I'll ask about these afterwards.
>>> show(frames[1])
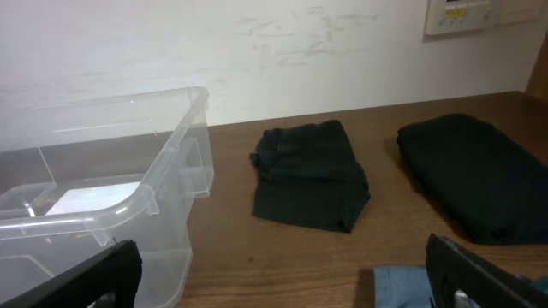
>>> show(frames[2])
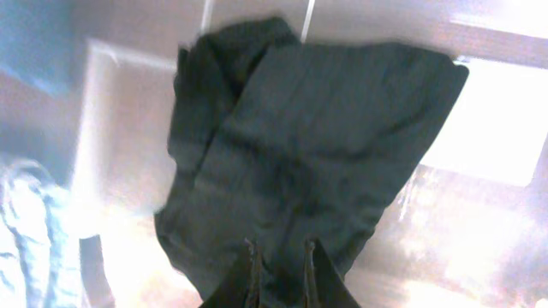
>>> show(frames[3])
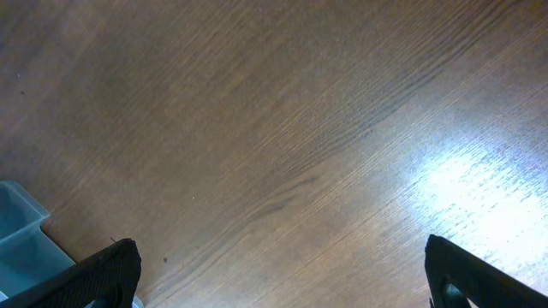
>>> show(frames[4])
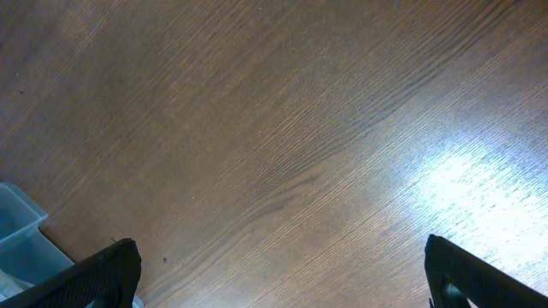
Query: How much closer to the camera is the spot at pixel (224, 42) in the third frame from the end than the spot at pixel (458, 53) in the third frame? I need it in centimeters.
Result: 9.2 centimetres
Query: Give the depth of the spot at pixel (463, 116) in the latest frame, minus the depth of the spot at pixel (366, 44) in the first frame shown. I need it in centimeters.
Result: -26.6 centimetres
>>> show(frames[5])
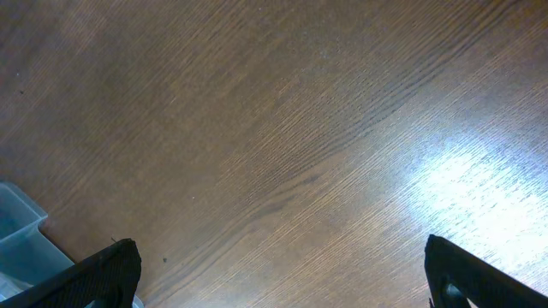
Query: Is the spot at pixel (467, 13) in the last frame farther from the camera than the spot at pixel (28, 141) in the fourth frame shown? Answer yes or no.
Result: no
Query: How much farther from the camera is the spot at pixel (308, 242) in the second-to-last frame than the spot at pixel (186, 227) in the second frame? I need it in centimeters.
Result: 11.4 centimetres
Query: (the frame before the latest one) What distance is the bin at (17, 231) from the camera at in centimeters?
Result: 32.8 centimetres
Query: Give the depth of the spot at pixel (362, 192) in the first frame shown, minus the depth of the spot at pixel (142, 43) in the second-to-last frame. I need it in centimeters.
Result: 4.5 centimetres
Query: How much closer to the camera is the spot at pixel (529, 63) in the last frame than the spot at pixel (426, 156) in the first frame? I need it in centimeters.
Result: 10.6 centimetres
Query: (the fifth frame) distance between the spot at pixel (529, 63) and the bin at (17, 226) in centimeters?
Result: 59.7 centimetres
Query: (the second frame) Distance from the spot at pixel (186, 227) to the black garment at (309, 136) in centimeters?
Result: 11.5 centimetres
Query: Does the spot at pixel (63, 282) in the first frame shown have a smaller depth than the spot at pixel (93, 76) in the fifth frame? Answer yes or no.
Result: yes
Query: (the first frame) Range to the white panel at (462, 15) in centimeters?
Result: 52.8 centimetres
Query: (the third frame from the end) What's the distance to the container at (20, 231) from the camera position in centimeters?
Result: 33.2 centimetres
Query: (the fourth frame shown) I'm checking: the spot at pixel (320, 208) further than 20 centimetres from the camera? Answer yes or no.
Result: yes
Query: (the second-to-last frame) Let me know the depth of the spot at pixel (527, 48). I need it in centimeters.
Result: 27.3 centimetres
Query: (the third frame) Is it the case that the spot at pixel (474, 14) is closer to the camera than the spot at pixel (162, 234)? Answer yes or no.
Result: yes
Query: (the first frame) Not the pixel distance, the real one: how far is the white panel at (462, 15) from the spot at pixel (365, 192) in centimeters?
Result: 44.2 centimetres
